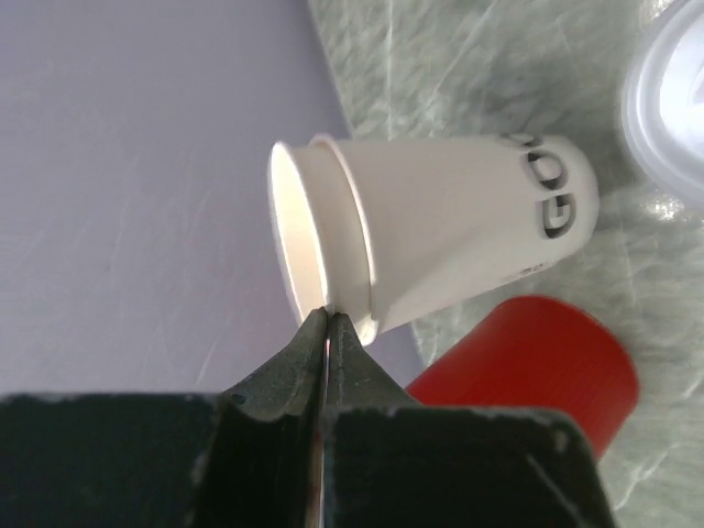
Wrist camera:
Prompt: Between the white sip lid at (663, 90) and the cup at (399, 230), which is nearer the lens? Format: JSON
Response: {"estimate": "cup"}

